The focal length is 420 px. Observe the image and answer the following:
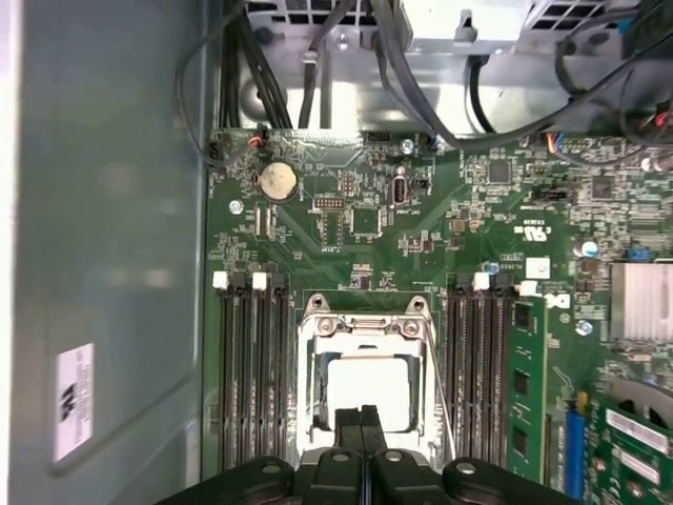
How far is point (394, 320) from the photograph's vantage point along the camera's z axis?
226 mm

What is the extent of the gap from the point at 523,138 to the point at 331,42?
123 mm

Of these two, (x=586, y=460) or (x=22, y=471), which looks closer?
(x=22, y=471)

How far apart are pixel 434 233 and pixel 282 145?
0.320ft

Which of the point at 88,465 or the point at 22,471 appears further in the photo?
the point at 88,465

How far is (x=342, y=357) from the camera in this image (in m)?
0.224

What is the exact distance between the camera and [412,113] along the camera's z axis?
0.189 meters

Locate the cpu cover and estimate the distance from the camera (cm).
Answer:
(363, 329), 22.5 cm

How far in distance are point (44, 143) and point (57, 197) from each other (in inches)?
0.57

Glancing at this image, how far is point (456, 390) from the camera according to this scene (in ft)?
0.745

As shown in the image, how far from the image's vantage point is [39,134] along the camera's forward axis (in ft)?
0.320

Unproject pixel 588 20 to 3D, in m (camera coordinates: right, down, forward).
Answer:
(0.140, -0.130, 0.227)

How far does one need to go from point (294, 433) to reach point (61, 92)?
19.2cm

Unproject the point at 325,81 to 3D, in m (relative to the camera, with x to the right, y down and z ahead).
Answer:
(-0.005, -0.104, 0.248)

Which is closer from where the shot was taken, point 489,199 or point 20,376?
point 20,376

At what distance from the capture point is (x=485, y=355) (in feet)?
0.742

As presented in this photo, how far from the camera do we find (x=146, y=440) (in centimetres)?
16.9

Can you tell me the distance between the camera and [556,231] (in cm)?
23.1
